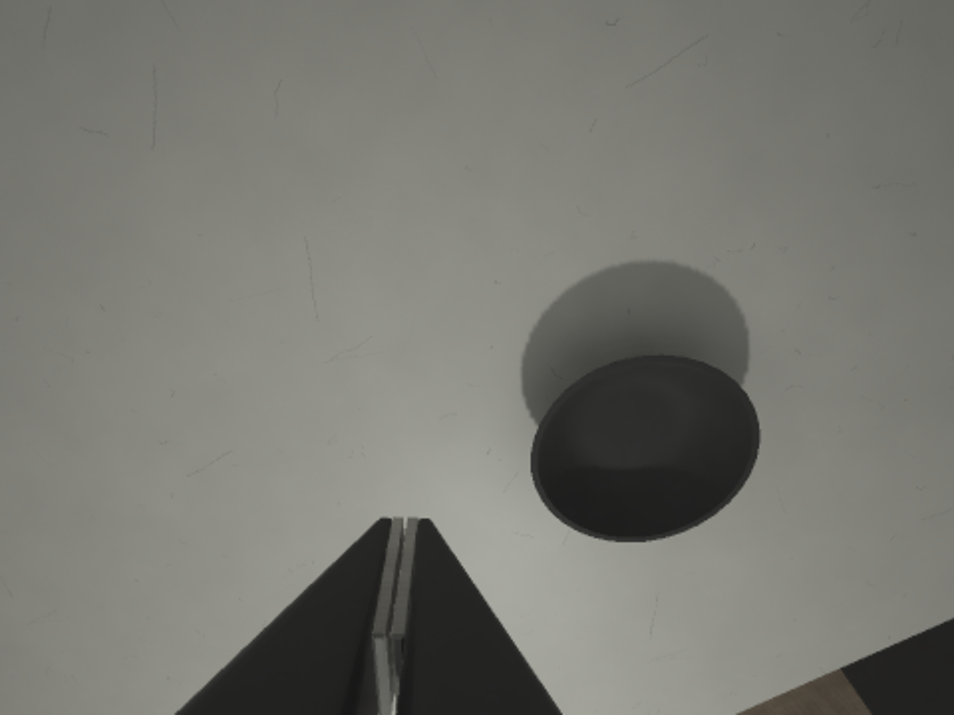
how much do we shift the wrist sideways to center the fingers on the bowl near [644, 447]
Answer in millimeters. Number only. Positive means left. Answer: -98
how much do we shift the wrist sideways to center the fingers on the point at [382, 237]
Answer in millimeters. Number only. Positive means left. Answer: 24
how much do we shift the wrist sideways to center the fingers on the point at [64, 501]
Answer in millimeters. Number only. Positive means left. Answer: 199
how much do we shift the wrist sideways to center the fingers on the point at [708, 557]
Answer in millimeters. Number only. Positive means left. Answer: -145
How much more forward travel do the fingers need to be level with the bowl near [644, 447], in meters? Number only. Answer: 0.144
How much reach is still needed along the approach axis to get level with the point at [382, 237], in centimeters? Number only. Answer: 14.4
